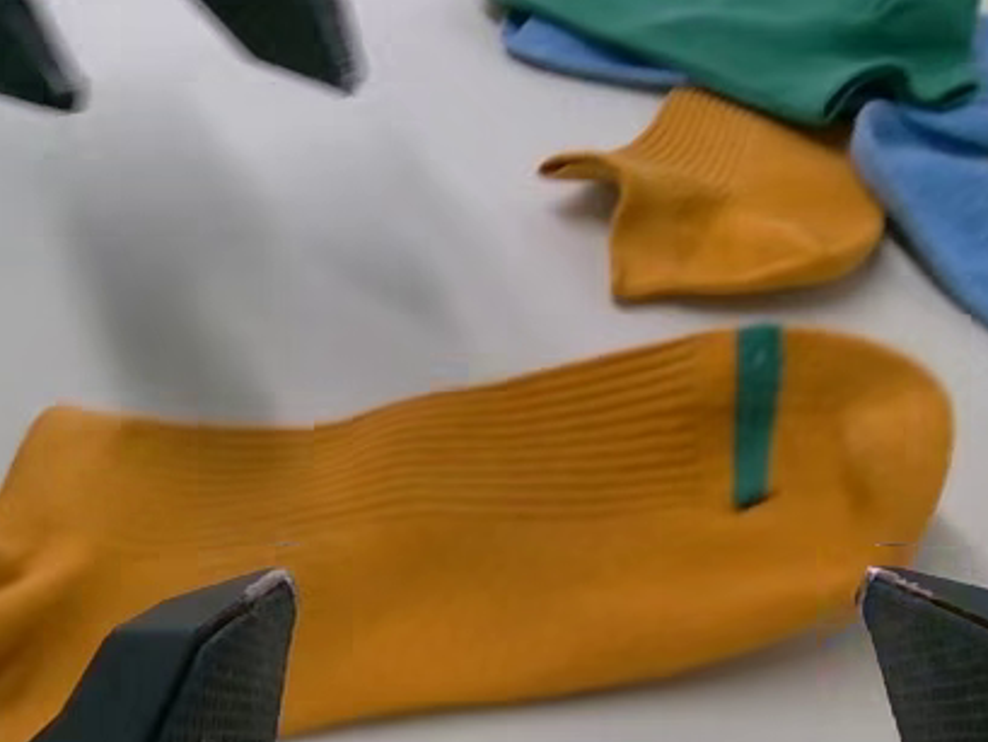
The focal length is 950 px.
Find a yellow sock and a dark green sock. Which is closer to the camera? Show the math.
Yellow sock: at (643, 513), depth ≈ 19.4 cm
Dark green sock: at (793, 47), depth ≈ 31.7 cm
Compare the depths: 19.4 < 31.7
Closer to the camera: yellow sock
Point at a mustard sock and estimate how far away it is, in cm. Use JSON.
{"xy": [740, 204], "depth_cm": 26.1}
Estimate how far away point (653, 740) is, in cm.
16.2
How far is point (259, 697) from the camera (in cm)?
9.1
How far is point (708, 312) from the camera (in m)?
0.244
